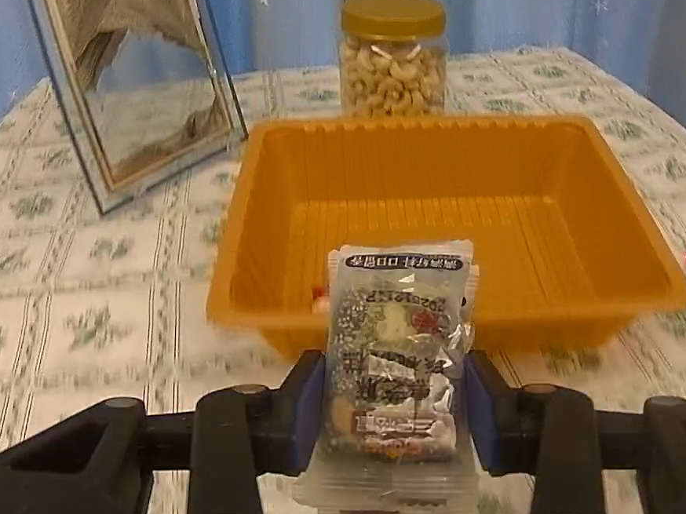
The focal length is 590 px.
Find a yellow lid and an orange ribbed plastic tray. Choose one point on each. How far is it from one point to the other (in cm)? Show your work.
Yellow lid: at (374, 16), depth ≈ 47.5 cm
Orange ribbed plastic tray: at (571, 250), depth ≈ 43.4 cm
Difference across the image ≈ 24.7 cm
Depth difference = 47.5 - 43.4 = 4.1 cm
Total distance = √(difference across the image² + depth difference²) = √(24.7² + 4.1²) = 25.0 cm
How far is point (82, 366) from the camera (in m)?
0.333
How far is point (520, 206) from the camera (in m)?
0.475
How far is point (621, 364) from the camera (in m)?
0.345
